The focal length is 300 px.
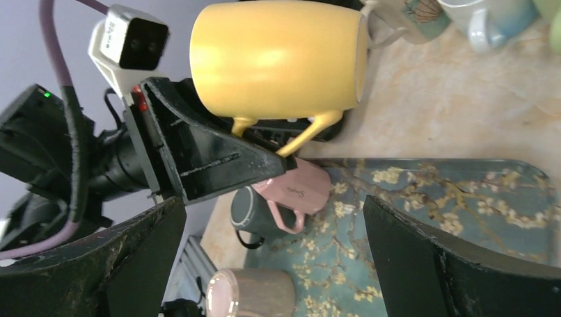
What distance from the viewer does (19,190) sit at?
0.571 metres

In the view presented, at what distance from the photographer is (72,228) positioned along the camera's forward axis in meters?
0.254

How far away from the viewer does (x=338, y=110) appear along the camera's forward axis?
0.188 m

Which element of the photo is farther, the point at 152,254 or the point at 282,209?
the point at 282,209

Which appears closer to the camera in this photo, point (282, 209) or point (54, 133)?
point (54, 133)

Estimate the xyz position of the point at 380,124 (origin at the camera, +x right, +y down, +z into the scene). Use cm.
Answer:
(15.2, -5.2, 45.7)

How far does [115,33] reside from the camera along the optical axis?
22.4 centimetres

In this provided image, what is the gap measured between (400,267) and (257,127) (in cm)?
50.8

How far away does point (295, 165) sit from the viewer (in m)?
0.231

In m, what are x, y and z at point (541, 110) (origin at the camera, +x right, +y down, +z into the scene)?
(0.273, -0.050, 0.309)

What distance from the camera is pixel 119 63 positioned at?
0.753 feet

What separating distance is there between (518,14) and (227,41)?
330 mm

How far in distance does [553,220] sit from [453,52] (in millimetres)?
240

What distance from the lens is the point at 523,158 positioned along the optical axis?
31.0cm

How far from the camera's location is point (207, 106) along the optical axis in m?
0.202

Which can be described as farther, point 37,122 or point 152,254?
point 37,122

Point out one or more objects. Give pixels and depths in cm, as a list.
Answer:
- yellow mug (279, 58): 17.2 cm

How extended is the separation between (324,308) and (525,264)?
40.8cm
